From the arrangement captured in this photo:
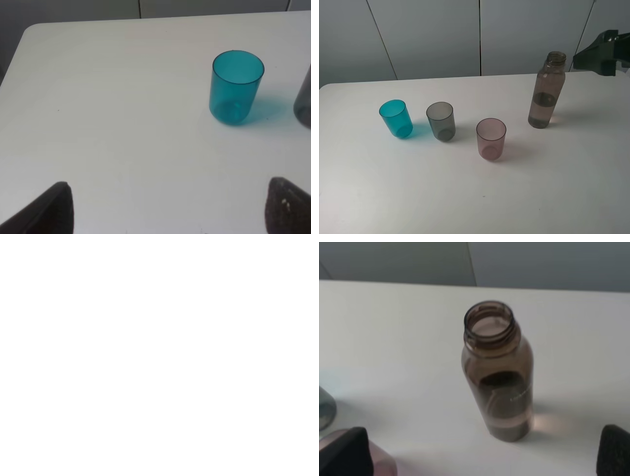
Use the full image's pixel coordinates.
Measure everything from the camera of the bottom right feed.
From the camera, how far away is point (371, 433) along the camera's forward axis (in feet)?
1.137

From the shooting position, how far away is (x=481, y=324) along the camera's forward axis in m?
0.183

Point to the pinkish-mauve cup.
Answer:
(384, 464)

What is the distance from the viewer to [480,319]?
7.17 inches
